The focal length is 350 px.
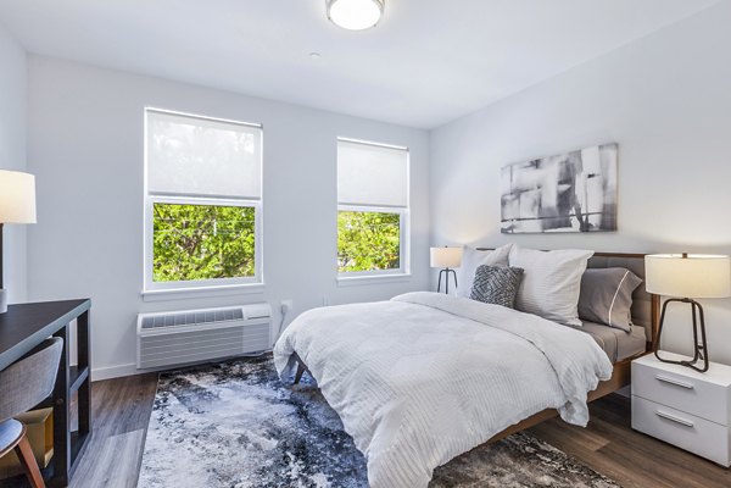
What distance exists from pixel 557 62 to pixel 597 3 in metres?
0.74

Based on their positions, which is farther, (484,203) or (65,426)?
(484,203)

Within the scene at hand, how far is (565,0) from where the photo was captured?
2111 mm

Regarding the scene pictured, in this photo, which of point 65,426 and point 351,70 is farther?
point 351,70

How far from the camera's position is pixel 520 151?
342cm

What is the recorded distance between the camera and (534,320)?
6.94 feet

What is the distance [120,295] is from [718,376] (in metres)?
4.21

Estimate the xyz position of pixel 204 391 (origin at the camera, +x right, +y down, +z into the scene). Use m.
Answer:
(-1.24, 1.13, 2.66)

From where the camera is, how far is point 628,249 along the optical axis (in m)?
2.61

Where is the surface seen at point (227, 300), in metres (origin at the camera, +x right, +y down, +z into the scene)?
(-1.35, 0.55, 3.39)

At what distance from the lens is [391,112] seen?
3.96m

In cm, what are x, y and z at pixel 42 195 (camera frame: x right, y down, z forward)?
(-257, -38, 276)

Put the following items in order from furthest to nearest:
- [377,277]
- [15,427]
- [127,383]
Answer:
1. [377,277]
2. [127,383]
3. [15,427]

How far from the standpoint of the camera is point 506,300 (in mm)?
2535

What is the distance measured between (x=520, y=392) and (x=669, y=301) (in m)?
1.48

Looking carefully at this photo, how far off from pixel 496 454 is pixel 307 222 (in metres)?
2.71

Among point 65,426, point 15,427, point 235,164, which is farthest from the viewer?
point 235,164

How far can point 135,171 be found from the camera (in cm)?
305

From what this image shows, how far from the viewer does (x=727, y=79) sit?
84.0 inches

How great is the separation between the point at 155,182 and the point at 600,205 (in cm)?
380

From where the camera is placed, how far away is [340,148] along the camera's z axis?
4066 millimetres

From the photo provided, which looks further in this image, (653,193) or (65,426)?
(653,193)

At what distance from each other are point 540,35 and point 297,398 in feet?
10.3
